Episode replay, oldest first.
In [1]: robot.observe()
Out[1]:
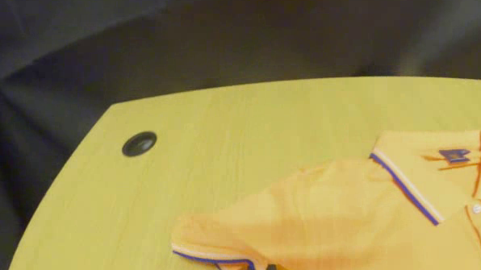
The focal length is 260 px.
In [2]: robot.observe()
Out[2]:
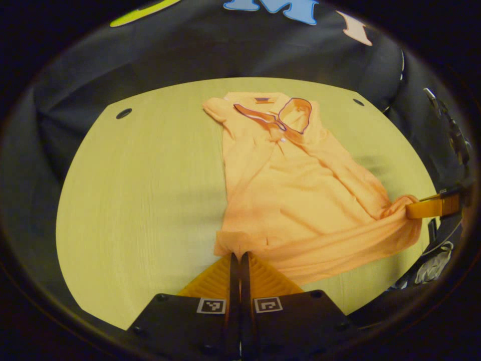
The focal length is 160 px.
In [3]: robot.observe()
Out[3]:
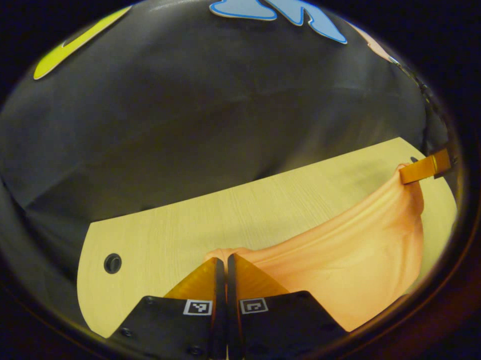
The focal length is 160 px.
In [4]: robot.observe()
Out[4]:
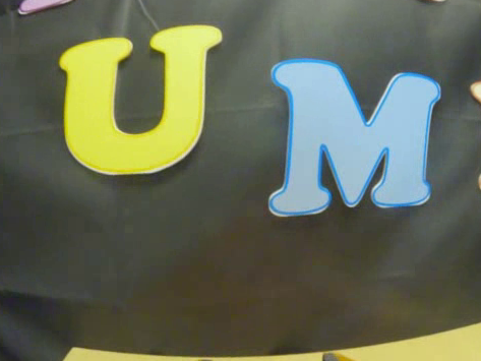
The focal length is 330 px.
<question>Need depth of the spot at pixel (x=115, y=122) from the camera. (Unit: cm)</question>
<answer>Roughly 63.5 centimetres.</answer>
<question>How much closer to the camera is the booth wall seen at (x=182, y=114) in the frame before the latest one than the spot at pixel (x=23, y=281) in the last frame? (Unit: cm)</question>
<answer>36.8 centimetres.</answer>
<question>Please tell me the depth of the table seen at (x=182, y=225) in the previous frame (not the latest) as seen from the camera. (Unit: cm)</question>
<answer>Roughly 31.2 centimetres.</answer>
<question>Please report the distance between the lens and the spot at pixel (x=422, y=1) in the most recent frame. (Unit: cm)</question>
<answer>Roughly 61.6 centimetres.</answer>
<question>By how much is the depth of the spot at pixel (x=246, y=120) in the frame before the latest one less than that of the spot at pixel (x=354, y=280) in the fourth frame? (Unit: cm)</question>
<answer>37.4 centimetres.</answer>
